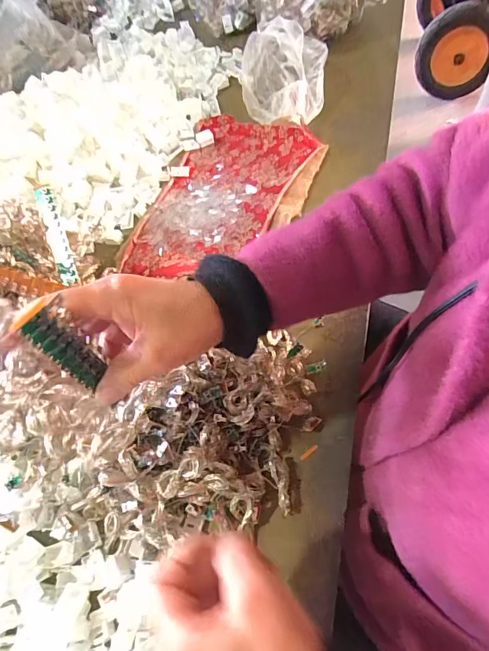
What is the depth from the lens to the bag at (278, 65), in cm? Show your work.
Edges: (283, 17), (283, 122)
Actual size across the view ≈ 17.4 cm
Apparent size = 122 - 17 = 105 px
Focal length ≈ 390 px
Distance from the camera = focal length * actual size / apparent size = 390 * 17.4 / 105 = 64.6 cm
